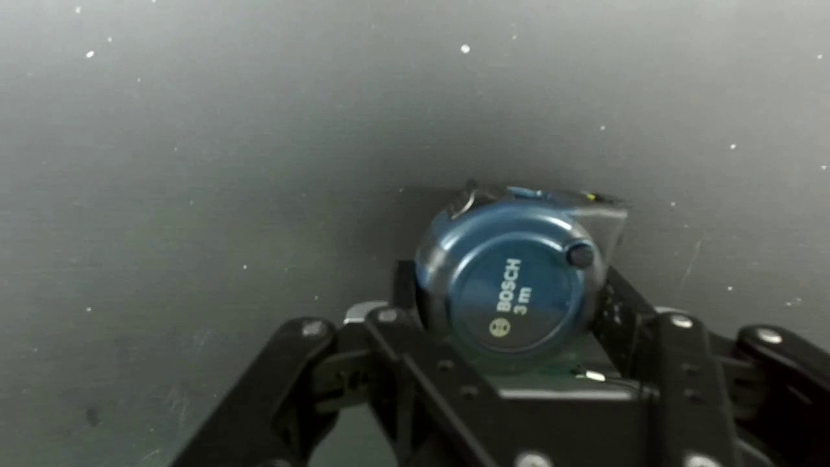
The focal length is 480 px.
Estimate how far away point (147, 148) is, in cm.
16.5
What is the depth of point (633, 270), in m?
0.185
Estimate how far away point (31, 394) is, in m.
0.201
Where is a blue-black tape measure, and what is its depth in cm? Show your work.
Position in the image: (520, 242)
Endpoints: (422, 241), (595, 299)
Span in pixels = √((595 - 422)² + (299 - 241)²) = 182 px
True span ≈ 5.8 cm
Depth = focal length × true span / span in pixels = 480 × 5.8 / 182 = 15.3 cm
